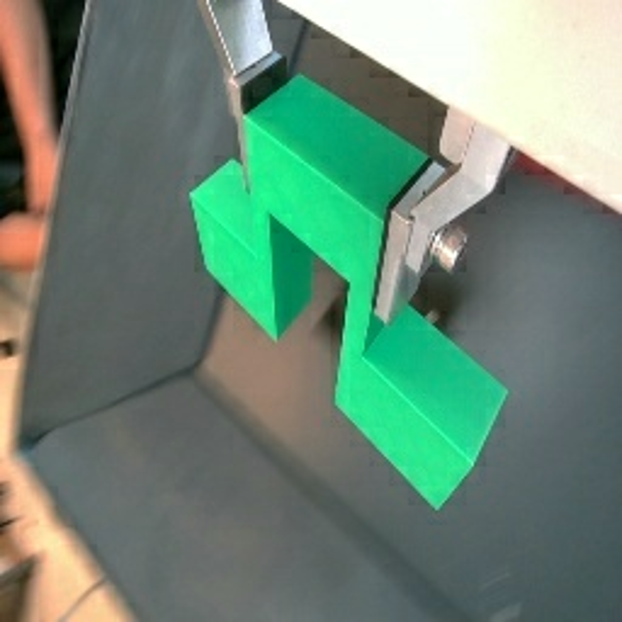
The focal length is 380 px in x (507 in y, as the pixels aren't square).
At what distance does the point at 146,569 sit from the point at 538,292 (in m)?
0.467

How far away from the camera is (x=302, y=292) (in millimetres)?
205

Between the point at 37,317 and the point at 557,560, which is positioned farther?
the point at 37,317

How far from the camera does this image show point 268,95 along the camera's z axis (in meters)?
0.143

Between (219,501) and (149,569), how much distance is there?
9.2 centimetres

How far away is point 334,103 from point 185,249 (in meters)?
0.371

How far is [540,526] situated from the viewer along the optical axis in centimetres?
36.7

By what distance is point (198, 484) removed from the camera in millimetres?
467

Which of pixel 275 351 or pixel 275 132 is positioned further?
pixel 275 351

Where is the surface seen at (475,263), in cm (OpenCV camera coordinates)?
(17.1, -3.5, 37.9)

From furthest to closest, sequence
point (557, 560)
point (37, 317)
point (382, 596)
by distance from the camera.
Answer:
point (37, 317) → point (382, 596) → point (557, 560)

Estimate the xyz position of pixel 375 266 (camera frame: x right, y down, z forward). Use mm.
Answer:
(23, -11, 122)

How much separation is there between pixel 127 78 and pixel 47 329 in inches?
9.72

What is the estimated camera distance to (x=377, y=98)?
41.1cm

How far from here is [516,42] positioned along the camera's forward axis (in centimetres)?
6.1

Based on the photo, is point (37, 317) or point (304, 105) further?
point (37, 317)

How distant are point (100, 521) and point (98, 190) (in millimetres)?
293

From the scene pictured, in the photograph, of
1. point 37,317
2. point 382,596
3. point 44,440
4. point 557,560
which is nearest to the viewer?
point 557,560

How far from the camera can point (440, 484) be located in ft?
0.497

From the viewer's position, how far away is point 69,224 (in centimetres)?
43.5

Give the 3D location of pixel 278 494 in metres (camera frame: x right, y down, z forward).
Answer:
(-0.032, 0.168, 0.460)

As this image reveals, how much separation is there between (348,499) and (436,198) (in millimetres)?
402

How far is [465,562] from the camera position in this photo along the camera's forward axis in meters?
0.399
